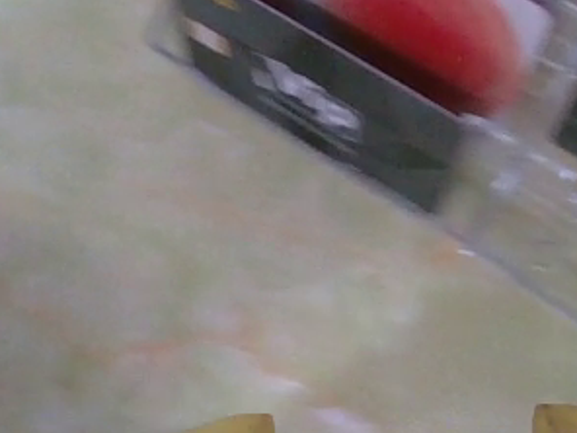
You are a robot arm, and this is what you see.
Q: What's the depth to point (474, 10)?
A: 14.5 centimetres
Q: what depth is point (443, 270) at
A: 21.1 centimetres
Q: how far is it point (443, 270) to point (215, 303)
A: 6.8 centimetres
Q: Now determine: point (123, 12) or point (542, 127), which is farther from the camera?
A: point (123, 12)
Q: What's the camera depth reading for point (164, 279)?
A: 23.7 centimetres
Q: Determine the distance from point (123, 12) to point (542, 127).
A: 13.3 centimetres
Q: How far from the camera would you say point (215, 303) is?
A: 23.2 centimetres
